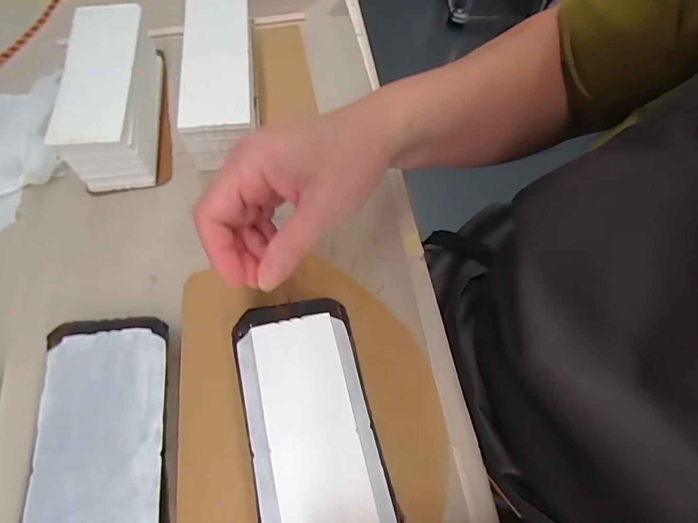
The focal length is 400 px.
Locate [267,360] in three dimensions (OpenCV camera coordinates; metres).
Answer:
(-0.052, 0.063, 0.242)

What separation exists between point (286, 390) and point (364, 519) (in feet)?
0.264

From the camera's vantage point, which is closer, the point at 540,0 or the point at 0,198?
the point at 0,198

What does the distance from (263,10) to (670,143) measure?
38.1 centimetres

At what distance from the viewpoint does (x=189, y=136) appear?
0.933ft

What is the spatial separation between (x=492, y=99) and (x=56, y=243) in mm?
336

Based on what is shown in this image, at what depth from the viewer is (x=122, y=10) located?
328 millimetres

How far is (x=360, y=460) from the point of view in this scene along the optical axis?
0.718 feet

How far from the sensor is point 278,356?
243 mm

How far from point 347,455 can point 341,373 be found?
46 mm

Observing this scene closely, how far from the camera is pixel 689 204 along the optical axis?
0.184 m

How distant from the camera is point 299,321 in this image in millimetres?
253

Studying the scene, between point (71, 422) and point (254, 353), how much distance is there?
11.0 cm

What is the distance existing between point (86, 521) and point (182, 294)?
141mm

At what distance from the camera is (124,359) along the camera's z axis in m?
0.232

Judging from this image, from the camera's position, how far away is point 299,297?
0.911 feet

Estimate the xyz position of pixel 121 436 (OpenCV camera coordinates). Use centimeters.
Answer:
(-13.0, 10.0, 21.3)

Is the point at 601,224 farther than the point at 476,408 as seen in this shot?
No

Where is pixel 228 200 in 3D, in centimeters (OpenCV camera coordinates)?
(-6.4, -3.1, 20.4)

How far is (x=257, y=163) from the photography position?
20.1 centimetres

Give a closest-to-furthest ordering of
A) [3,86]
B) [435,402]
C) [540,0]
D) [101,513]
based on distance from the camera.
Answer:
[101,513] < [435,402] < [3,86] < [540,0]

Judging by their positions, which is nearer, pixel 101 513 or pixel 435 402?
pixel 101 513

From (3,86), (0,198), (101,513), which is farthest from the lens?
(3,86)
